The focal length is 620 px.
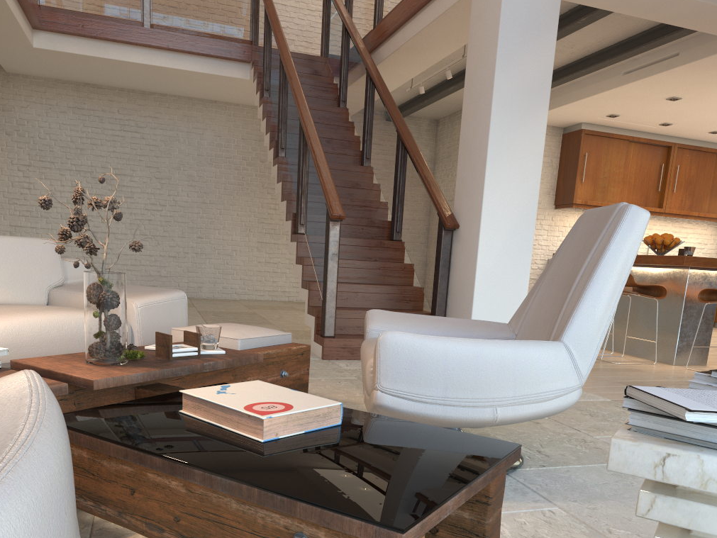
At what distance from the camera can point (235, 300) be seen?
947cm

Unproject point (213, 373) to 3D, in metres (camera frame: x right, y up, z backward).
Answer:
(-0.53, -0.38, -2.24)

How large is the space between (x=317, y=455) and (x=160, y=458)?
313 millimetres

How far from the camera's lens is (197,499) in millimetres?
1160

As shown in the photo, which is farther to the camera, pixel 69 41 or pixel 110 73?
pixel 110 73

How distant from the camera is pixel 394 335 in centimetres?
190

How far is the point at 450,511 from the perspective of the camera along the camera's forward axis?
1.05 meters

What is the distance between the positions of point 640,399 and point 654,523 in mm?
1128

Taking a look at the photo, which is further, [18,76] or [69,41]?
[18,76]

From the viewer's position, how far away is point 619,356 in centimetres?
565

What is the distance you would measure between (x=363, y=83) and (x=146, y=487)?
6.24 metres

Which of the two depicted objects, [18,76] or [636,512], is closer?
[636,512]

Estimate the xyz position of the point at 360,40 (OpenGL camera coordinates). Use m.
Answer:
(0.02, 2.41, -7.22)

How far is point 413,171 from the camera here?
555 cm

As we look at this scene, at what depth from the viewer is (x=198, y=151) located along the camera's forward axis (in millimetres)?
9533

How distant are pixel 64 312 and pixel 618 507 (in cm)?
241

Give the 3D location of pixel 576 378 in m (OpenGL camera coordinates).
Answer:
(0.74, -0.37, -2.07)

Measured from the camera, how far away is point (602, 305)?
2115 millimetres

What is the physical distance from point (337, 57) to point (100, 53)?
2.77 meters

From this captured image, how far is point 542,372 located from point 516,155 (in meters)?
2.82

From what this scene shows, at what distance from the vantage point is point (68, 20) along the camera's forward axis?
7.59 meters

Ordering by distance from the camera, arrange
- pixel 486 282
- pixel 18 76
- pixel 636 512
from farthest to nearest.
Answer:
pixel 18 76, pixel 486 282, pixel 636 512

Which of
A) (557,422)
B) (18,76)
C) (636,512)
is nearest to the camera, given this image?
(636,512)
